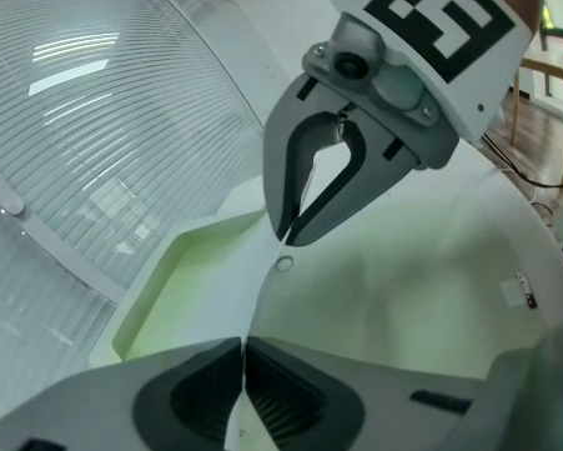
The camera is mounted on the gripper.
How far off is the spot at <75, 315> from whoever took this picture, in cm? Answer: 16.6 cm
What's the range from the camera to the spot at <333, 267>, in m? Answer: 0.206 m
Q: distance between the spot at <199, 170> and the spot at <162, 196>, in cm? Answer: 16.2 cm
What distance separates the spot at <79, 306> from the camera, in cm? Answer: 17.6 cm
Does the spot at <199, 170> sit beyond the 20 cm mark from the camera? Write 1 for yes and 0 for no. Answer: 1
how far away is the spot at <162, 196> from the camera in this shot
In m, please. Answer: 0.382 m
